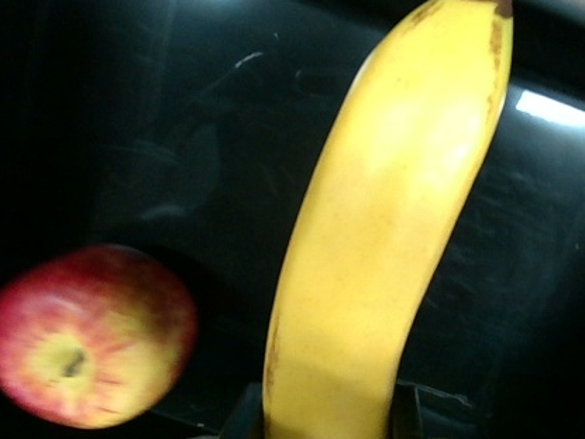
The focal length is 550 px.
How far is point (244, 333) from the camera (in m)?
0.27
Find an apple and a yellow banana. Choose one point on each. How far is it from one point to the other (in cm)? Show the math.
Apple: at (89, 333), depth ~ 20.0 cm
Yellow banana: at (379, 251), depth ~ 11.8 cm
Offset across the image ~ 11.0 cm
Depth offset = 20.0 - 11.8 = 8.2 cm
Straight-line distance = sqrt(offset across the image**2 + depth offset**2) = sqrt(11.0**2 + 8.2**2) = 13.7 cm
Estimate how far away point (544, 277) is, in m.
0.26
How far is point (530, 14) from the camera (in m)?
0.17
